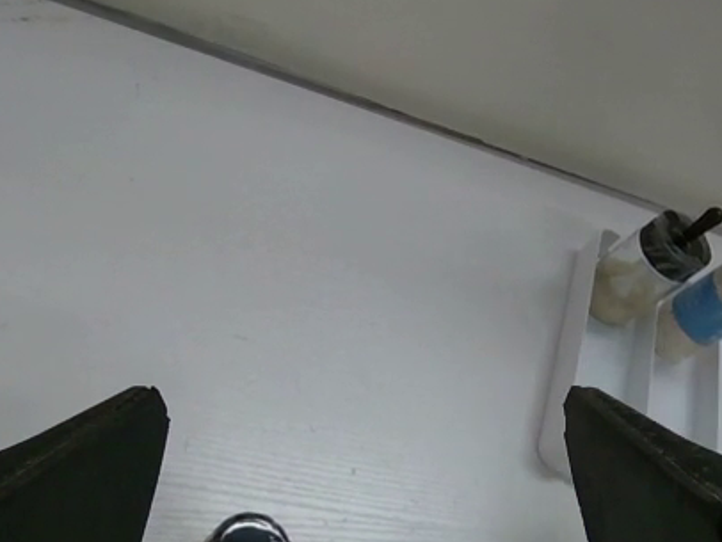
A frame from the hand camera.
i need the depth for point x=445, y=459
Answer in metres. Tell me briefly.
It's roughly 0.511 m from the lens.
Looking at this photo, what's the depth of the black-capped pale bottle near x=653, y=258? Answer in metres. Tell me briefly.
It's roughly 0.595 m from the lens.
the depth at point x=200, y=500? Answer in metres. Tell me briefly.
Maybe 0.423 m.
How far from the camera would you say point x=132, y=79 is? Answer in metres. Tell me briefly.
0.578 m, roughly.
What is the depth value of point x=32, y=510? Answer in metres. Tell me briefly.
Close to 0.091 m.
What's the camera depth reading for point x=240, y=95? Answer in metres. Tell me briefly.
The depth is 0.620 m.
